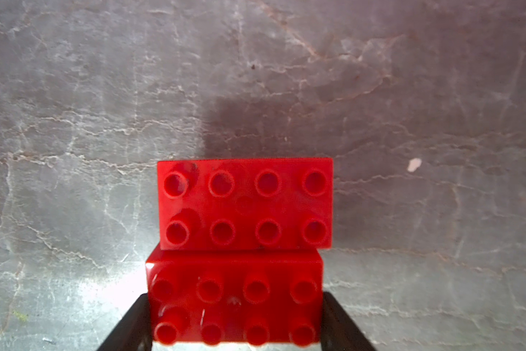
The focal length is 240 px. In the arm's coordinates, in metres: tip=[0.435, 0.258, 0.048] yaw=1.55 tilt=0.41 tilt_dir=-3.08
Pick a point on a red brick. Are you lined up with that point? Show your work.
Red brick: pixel (234, 281)
Spot straight below the gripper: (238, 309)
Gap right in the picture ≈ 0.000 m
Gap up in the picture ≈ 0.015 m
Picture right, in the arm's axes = (cos(yaw), sin(yaw)) = (cos(1.55), sin(1.55)) = (0.021, 1.000)
Picture up, in the arm's axes = (-sin(yaw), cos(yaw)) = (-1.000, 0.021)
Move = gap right × picture right + gap up × picture up = 0.000 × (0.021, 1.000) + 0.015 × (-1.000, 0.021) = (-0.015, 0.000) m
New position = tip + move = (0.435, 0.258) + (-0.015, 0.000) = (0.420, 0.258) m
Distance to move = √((-0.015)² + 0.000²) = 0.015 m
Lined up (within 0.02 m)? 0.015 < 0.02, so yes
